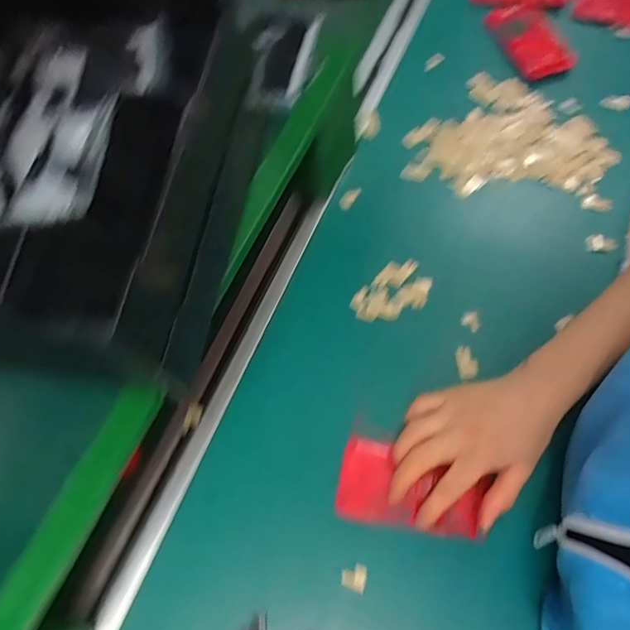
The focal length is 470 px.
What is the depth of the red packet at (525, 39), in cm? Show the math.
Endpoints: (503, 8), (557, 76)
True span ≈ 10.7 cm
Span in pixels = √((557 - 503)² + (76 - 8)²) = 87 px
Depth = focal length × true span / span in pixels = 470 × 10.7 / 87 = 57.8 cm
